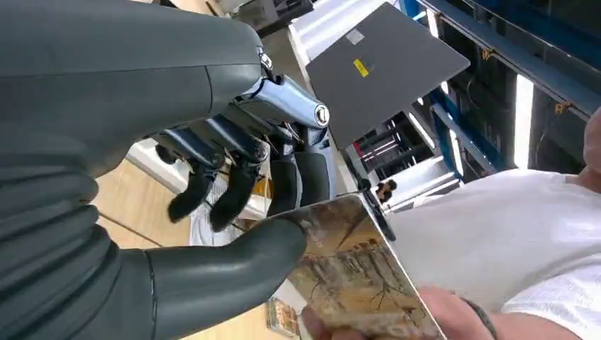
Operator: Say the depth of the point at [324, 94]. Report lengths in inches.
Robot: 25.2
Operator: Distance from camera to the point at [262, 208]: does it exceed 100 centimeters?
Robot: no
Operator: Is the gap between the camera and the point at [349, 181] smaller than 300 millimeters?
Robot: no
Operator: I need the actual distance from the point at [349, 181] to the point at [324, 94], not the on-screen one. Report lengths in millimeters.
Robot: 211
